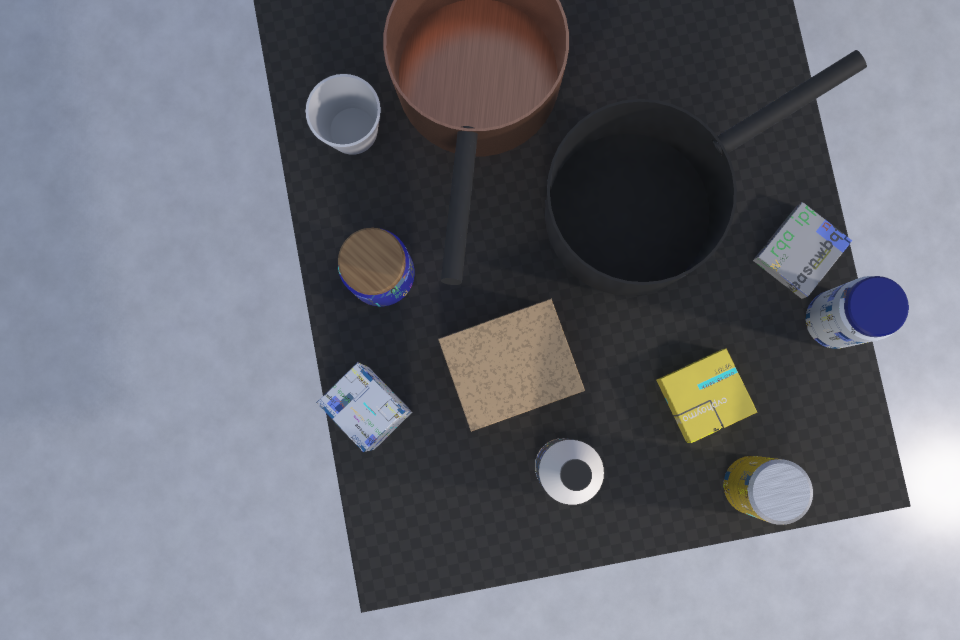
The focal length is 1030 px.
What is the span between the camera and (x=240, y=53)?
2.149m

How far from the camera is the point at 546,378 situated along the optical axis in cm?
112.4

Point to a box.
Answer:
(364, 407)

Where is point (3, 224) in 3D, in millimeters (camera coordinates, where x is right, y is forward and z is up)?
(-985, 2121, 197)

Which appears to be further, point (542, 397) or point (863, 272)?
point (863, 272)

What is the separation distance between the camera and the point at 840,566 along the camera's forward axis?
202.5 cm

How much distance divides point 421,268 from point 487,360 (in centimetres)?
14.6

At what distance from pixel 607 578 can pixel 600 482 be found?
1068 mm

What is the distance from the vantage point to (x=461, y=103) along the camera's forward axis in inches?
47.60

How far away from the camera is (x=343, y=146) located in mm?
1130

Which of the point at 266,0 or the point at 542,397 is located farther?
the point at 266,0

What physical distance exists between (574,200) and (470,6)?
0.869 feet

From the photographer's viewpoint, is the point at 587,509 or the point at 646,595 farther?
the point at 646,595

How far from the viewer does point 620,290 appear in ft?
3.740

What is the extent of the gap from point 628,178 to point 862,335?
0.319m

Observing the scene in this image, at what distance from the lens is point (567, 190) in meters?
1.197

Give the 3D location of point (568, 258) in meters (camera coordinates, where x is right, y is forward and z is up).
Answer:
(0.097, 1.121, 0.067)

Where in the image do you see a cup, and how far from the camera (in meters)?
(344,113), 1.210 meters

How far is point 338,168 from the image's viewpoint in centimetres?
120.8
